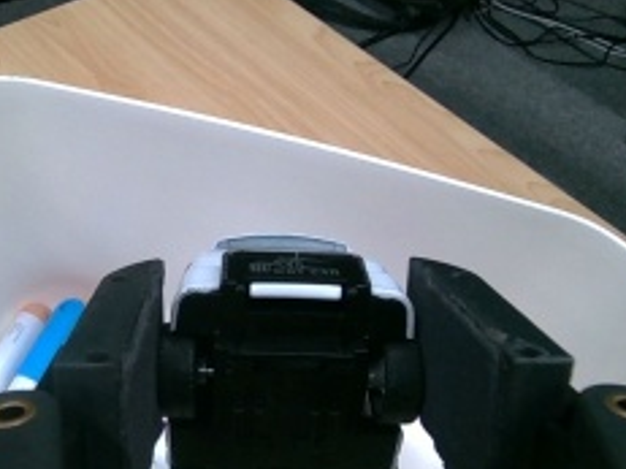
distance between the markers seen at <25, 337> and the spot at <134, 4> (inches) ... 12.8
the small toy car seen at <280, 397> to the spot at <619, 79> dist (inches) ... 76.4
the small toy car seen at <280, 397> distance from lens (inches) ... 3.6
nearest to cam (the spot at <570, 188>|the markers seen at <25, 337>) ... markers seen at <25, 337>
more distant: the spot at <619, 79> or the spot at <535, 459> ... spot at <619, 79>
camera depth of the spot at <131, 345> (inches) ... 2.9
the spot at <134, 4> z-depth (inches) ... 19.1
